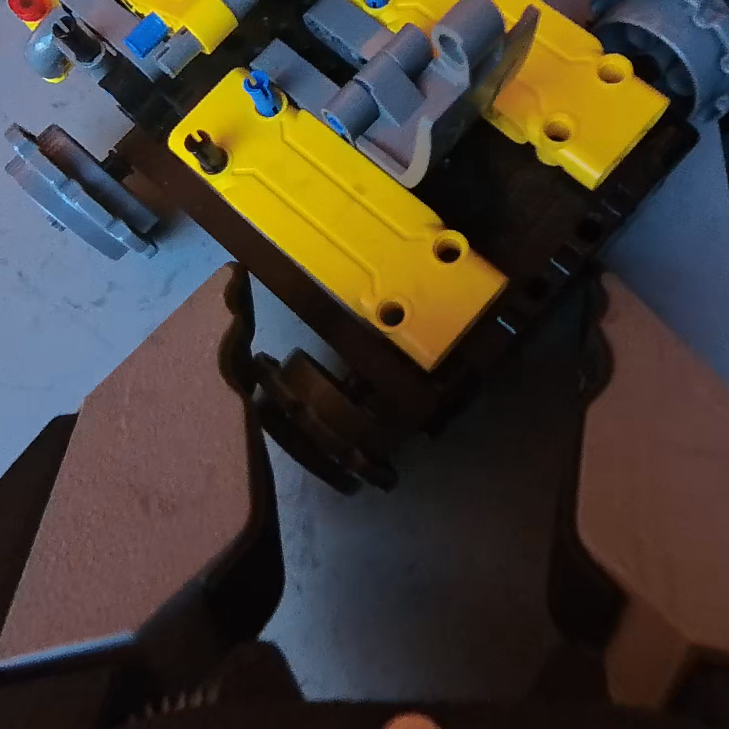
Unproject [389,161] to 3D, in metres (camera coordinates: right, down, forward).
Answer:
(0.005, -0.039, 0.114)

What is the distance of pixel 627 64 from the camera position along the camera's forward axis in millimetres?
114

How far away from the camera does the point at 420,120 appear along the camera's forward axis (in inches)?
4.14

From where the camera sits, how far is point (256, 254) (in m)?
0.124

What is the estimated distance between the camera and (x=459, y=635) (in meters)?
0.141

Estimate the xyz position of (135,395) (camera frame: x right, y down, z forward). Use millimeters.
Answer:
(-34, 4, 97)

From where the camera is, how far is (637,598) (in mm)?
65

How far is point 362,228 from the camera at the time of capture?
4.56 inches

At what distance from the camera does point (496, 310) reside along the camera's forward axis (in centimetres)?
11.6

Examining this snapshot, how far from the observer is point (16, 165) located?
145mm

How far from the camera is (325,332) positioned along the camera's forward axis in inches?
4.72

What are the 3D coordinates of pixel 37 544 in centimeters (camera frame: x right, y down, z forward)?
(-3.7, 2.0, 7.6)

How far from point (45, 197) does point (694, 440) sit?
14.3 centimetres
